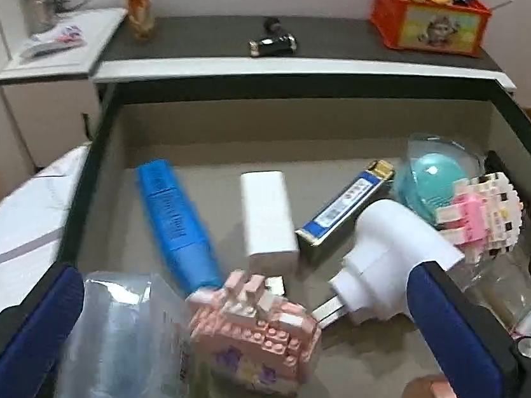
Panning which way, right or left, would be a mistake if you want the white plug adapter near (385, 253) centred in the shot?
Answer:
left
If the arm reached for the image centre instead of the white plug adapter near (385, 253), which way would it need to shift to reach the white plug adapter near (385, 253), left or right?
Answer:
right
